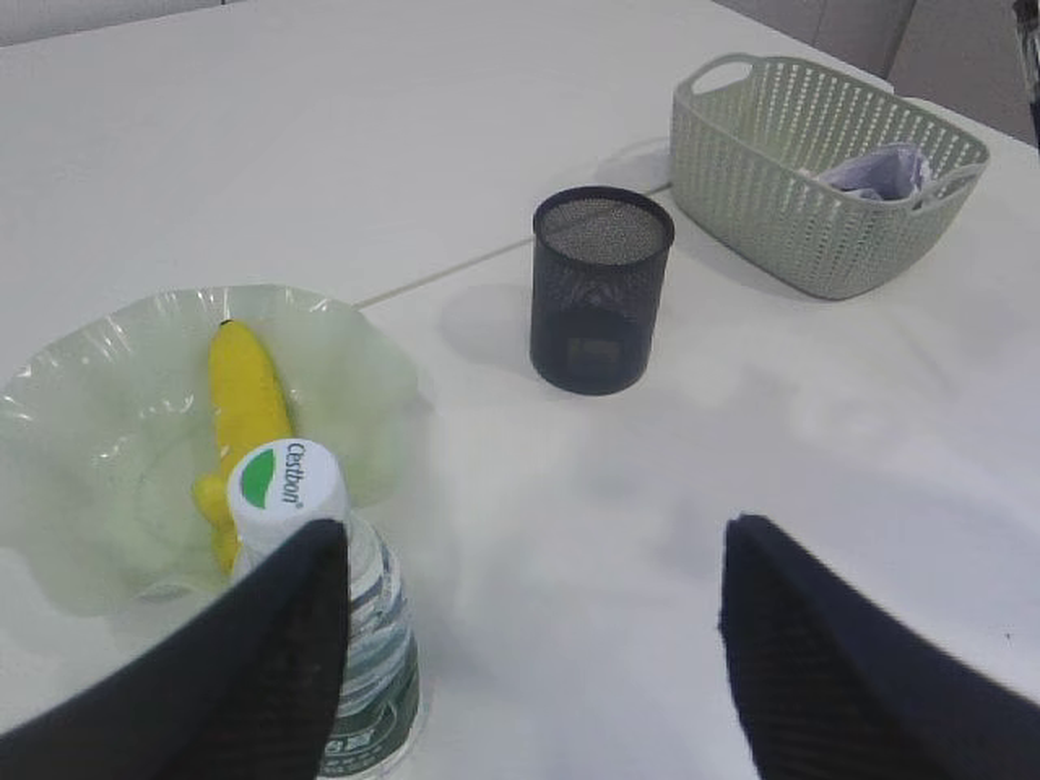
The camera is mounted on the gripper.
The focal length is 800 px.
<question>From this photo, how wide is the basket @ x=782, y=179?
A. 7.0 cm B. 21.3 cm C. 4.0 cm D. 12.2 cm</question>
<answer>B</answer>
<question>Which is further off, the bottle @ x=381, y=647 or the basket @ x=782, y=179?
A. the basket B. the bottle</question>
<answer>A</answer>
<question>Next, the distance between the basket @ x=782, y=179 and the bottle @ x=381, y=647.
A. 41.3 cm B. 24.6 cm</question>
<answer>A</answer>
